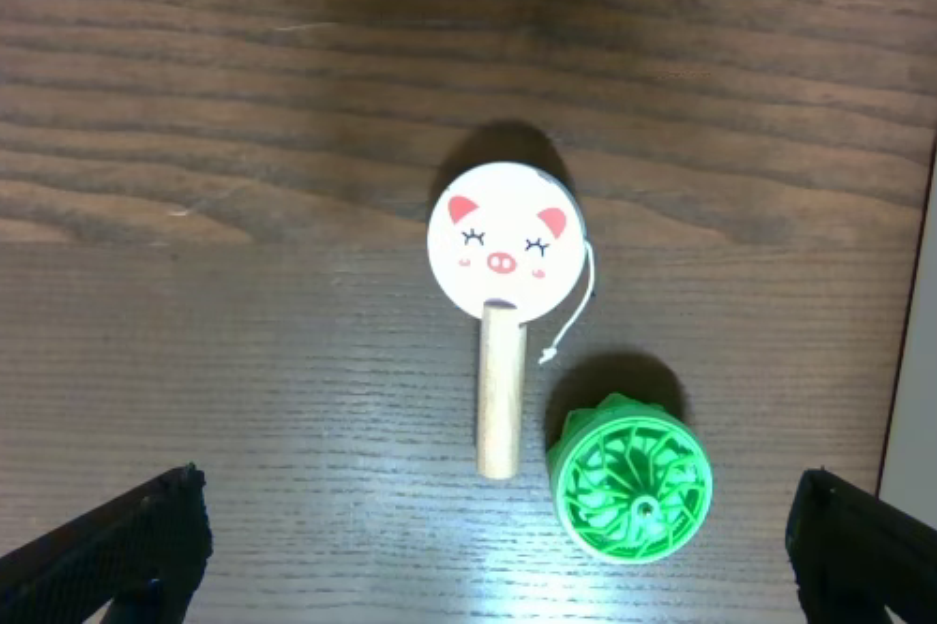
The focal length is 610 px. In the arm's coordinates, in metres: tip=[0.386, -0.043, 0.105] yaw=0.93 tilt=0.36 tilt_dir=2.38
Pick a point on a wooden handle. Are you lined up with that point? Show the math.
Wooden handle: pixel (505, 332)
Where the gripper would land: (471, 351)
Offset right in the picture ≈ 0.010 m
Offset up in the picture ≈ 0.010 m
Picture right, in the arm's axes = (cos(yaw), sin(yaw)) = (cos(0.93), sin(0.93)) = (0.598, 0.802)
Picture up, in the arm's axes = (-sin(yaw), cos(yaw)) = (-0.802, 0.598)
Move = offset right × picture right + offset up × picture up = 0.010 × (0.598, 0.802) + 0.010 × (-0.802, 0.598) = (-0.002, 0.014) m
Target = tip + move = (0.386, -0.043) + (-0.002, 0.014) = (0.384, -0.029) m
Distance to move = √((-0.002)² + 0.014²) = 0.014 m
Lined up (within 0.02 m)? 0.014 < 0.02, so yes
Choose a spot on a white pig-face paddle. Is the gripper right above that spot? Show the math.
White pig-face paddle: pixel (508, 246)
Where the gripper would land: (471, 351)
Offset right in the picture ≈ 0.011 m
Offset up in the picture ≈ 0.037 m
Picture right, in the arm's axes = (cos(yaw), sin(yaw)) = (cos(0.93), sin(0.93)) = (0.598, 0.802)
Picture up, in the arm's axes = (-sin(yaw), cos(yaw)) = (-0.802, 0.598)
Move = offset right × picture right + offset up × picture up = 0.011 × (0.598, 0.802) + 0.037 × (-0.802, 0.598) = (-0.023, 0.031) m
Target = tip + move = (0.386, -0.043) + (-0.023, 0.031) = (0.363, -0.012) m
Distance to move = √((-0.023)² + 0.031²) = 0.039 m
Lined up (within 0.02 m)? 0.039 ≥ 0.02, so no
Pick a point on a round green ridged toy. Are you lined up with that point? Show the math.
Round green ridged toy: pixel (628, 465)
Where the gripper would land: (471, 351)
Offset right in the picture ≈ 0.049 m
Offset up in the picture ≈ -0.031 m
Picture right, in the arm's axes = (cos(yaw), sin(yaw)) = (cos(0.93), sin(0.93)) = (0.598, 0.802)
Picture up, in the arm's axes = (-sin(yaw), cos(yaw)) = (-0.802, 0.598)
Move = offset right × picture right + offset up × picture up = 0.049 × (0.598, 0.802) + (-0.031) × (-0.802, 0.598) = (0.054, 0.021) m
Target = tip + move = (0.386, -0.043) + (0.054, 0.021) = (0.440, -0.022) m
Distance to move = √(0.054² + 0.021²) = 0.058 m
Lined up (within 0.02 m)? 0.058 ≥ 0.02, so no
